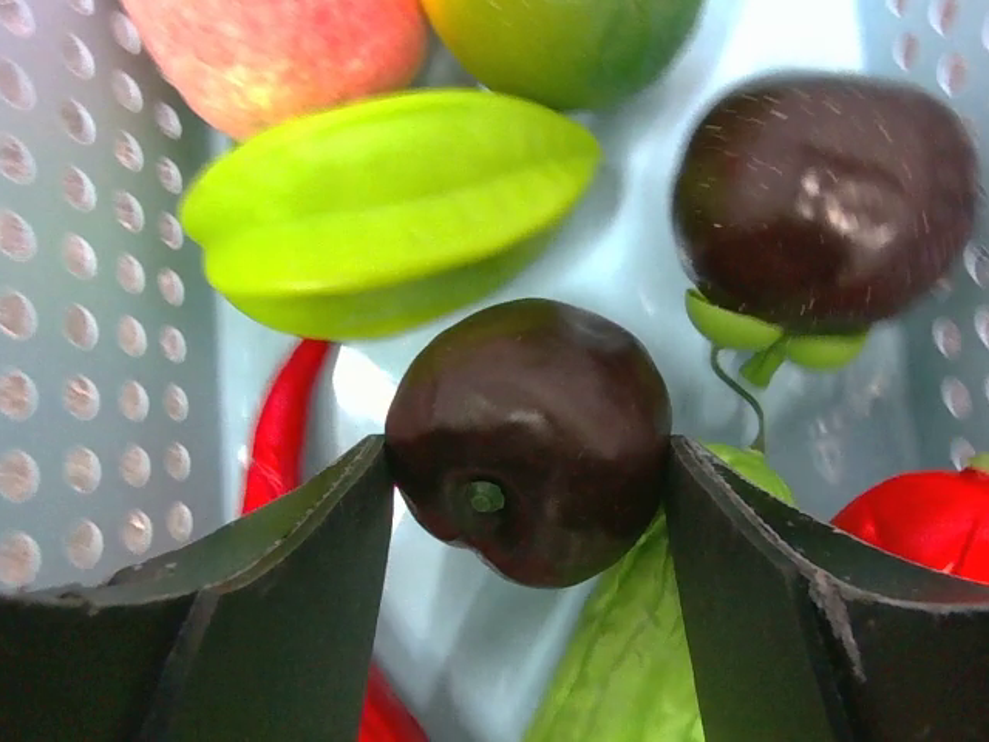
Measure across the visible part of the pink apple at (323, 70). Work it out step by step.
True size ≈ 5.7 cm
Opposite edges: (159, 70), (418, 70)
Size in pixels = 418 - 159 = 259 px
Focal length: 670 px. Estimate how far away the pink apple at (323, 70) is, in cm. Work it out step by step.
Distance from the camera = focal length · true size / size in pixels = 670 · 5.7 / 259 = 14.7 cm
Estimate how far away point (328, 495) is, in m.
0.105
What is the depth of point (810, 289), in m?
0.135
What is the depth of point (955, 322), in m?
0.156
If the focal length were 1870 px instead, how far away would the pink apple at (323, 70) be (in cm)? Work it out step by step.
Distance from the camera = focal length · true size / size in pixels = 1870 · 5.7 / 259 = 41.2 cm
